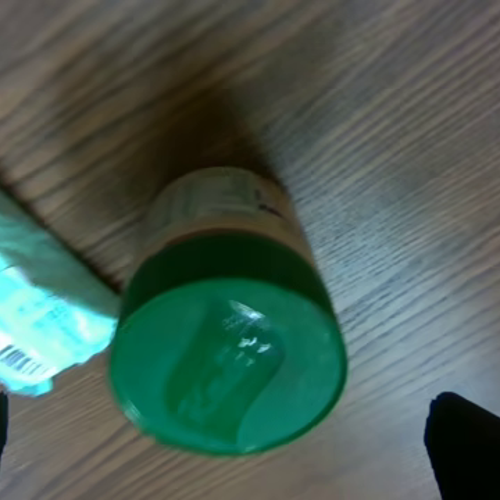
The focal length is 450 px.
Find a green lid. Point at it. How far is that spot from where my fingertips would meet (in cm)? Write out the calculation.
Where the fingertips would meet: pixel (217, 413), depth ≈ 9.5 cm
Green lid: pixel (229, 352), depth ≈ 11.9 cm
Forward = object depth − fingertip depth = 11.9 − 9.5 = 2.4 cm
Right of the fingertips ≈ 0.3 cm
Down from the fingertips ≈ -0.8 cm
Straight-line distance = √(forward² + right² + down²) = √(2.4² + 0.3² + (-0.8)²) = 2.5 cm
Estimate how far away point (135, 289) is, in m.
0.121
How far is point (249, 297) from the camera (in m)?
0.110
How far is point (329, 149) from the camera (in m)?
0.178
